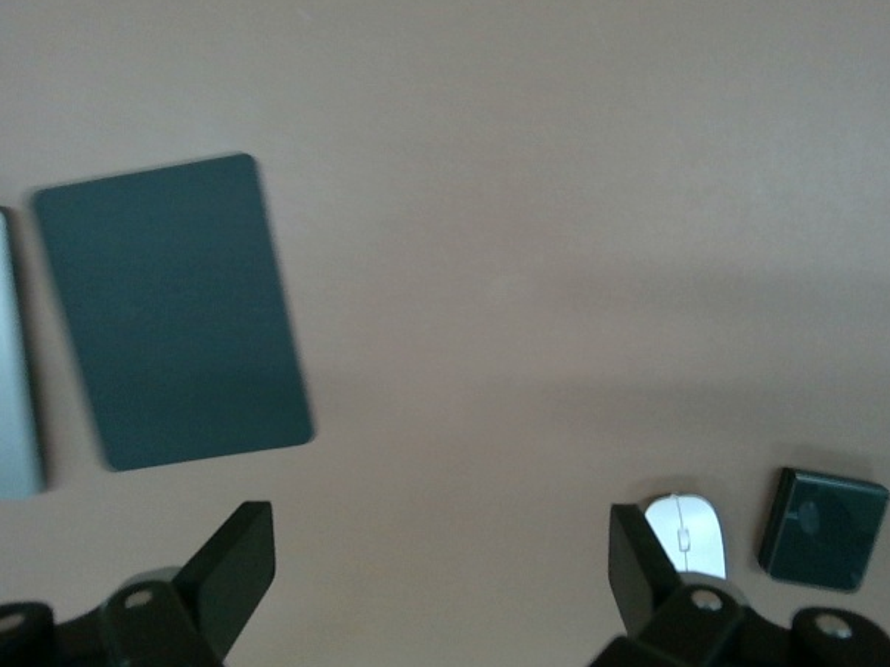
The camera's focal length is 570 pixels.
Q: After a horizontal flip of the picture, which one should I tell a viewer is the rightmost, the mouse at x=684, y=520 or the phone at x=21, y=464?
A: The phone
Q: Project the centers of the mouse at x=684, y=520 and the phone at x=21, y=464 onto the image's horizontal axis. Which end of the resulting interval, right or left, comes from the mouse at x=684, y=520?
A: Right
